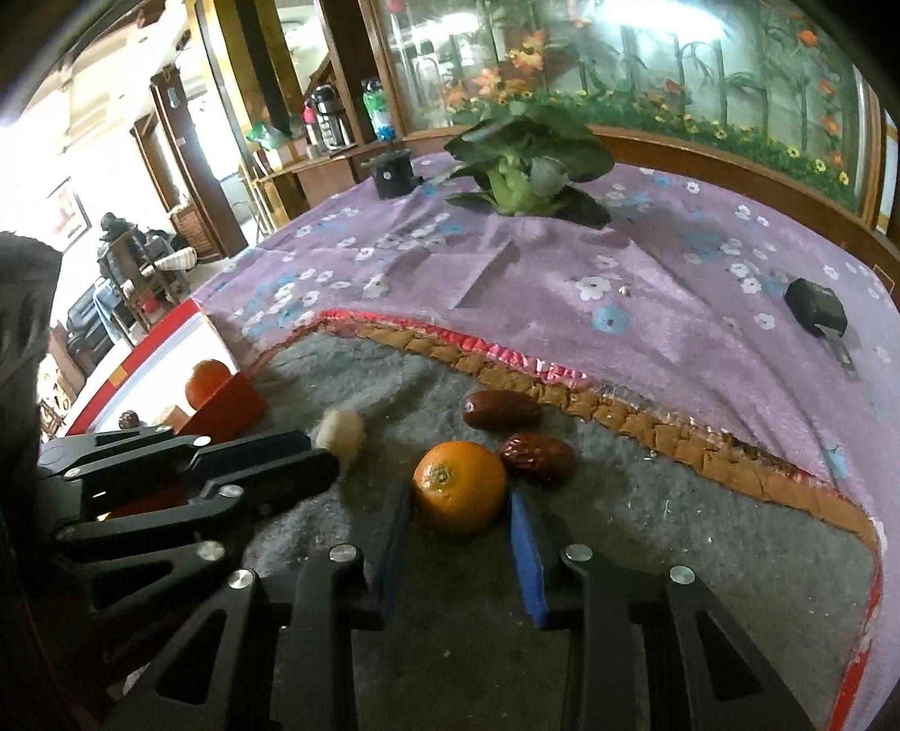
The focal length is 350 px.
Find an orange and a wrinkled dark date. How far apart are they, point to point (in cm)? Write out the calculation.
Orange: at (460, 478), depth ≈ 11.0 cm
Wrinkled dark date: at (485, 409), depth ≈ 13.9 cm
Difference in the image plane ≈ 2.4 cm
Depth difference = 13.9 - 11.0 = 2.9 cm
Distance = √(difference in the image plane² + depth difference²) = √(2.4² + 2.9²) = 3.8 cm
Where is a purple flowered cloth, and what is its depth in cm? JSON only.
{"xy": [667, 303], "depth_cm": 16.7}
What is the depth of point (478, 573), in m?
0.113
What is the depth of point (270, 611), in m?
0.061
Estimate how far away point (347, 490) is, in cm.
14.3
